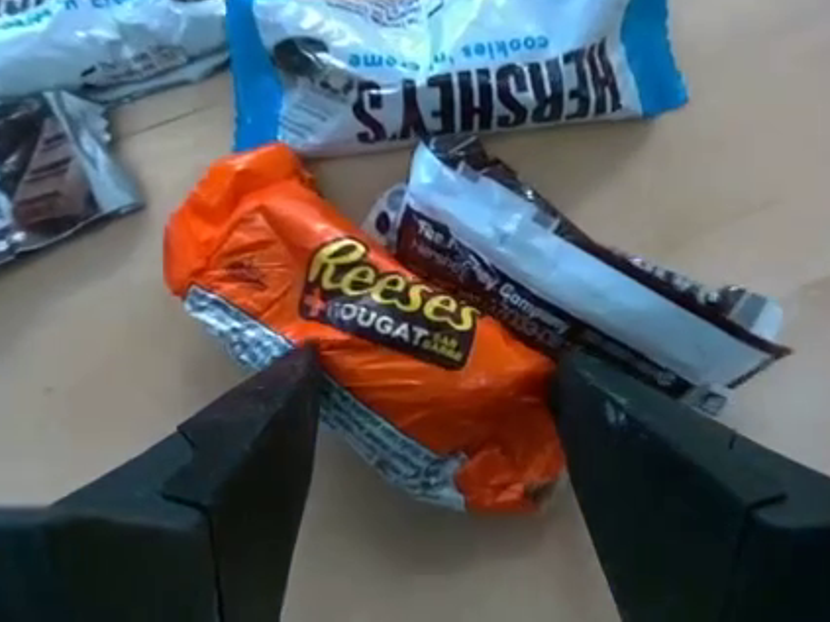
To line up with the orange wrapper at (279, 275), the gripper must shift left.
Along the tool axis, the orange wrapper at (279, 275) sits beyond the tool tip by 0.4 inches.
